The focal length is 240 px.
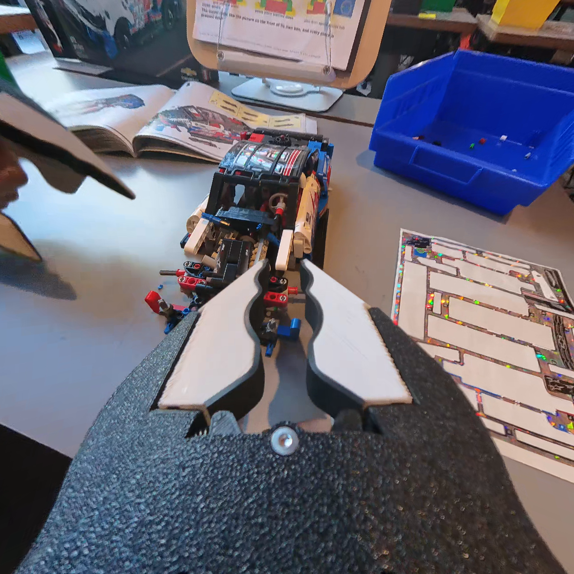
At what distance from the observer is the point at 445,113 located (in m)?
0.474

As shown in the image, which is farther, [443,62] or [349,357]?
[443,62]

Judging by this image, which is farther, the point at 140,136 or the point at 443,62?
the point at 443,62

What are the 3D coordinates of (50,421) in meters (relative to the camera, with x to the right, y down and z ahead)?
(-0.148, 0.084, 0.151)

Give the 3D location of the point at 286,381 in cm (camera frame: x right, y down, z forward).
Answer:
(-0.1, 6.8, 17.2)

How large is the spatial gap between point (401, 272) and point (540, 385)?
12.9 cm

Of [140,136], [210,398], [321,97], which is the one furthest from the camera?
[321,97]

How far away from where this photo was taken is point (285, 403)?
164 mm

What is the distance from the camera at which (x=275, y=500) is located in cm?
4.3

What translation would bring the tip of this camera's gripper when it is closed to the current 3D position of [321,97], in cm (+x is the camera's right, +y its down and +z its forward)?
(7.7, -40.7, 38.3)

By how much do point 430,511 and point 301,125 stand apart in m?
0.518

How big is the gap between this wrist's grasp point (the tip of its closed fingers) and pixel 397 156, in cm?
28.2

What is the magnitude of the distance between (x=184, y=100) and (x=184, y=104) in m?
0.013

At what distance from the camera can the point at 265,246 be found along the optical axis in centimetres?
20.2

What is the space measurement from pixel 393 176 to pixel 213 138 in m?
0.276

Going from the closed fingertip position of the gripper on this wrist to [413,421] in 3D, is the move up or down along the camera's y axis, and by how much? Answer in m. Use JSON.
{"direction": "down", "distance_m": 0.047}

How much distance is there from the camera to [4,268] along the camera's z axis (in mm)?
221

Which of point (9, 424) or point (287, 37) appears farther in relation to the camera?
point (287, 37)

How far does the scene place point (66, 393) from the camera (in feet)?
0.527

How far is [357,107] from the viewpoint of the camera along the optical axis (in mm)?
518

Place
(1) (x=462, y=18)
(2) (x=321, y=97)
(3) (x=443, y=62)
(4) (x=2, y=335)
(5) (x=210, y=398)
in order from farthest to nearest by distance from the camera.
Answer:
(1) (x=462, y=18), (2) (x=321, y=97), (3) (x=443, y=62), (4) (x=2, y=335), (5) (x=210, y=398)

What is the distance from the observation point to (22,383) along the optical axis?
163 mm

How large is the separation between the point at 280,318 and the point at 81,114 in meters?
0.432

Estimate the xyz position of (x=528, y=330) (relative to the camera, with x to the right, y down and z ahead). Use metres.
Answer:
(0.205, 0.037, 0.204)

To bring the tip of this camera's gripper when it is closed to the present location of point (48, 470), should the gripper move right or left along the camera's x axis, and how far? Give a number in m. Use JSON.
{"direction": "left", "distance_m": 0.172}

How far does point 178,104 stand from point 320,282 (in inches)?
16.90

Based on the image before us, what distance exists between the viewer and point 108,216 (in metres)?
0.270
